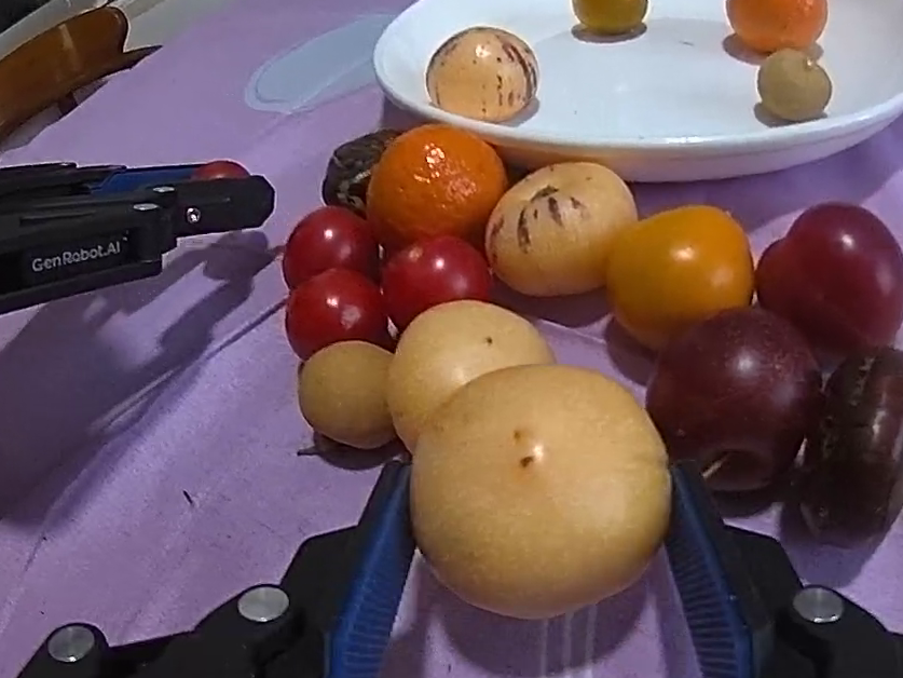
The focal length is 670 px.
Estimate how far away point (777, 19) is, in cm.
25.7
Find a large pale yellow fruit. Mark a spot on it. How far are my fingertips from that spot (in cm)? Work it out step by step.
Where the fingertips would meet: pixel (542, 498), depth ≈ 12.9 cm
Large pale yellow fruit: pixel (538, 478), depth ≈ 10.3 cm
Forward = object depth - fingertip depth = 10.3 - 12.9 = -2.6 cm
Right of the fingertips ≈ -0.1 cm
Down from the fingertips ≈ -1.1 cm
Straight-line distance = √(forward² + right² + down²) = √((-2.6)² + (-0.1)² + (-1.1)²) = 2.8 cm
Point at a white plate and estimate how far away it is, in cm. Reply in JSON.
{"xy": [665, 103], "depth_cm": 26.0}
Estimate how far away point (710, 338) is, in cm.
13.4
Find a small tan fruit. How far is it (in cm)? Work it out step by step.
Position in the image: (341, 385)
Edges: (343, 342), (347, 445)
Apparent span = √((347 - 343)² + (445 - 342)²) = 103 px
True span ≈ 2.6 cm
Depth = focal length × true span / apparent span = 670 × 2.6 / 103 = 16.9 cm
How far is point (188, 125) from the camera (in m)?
0.363
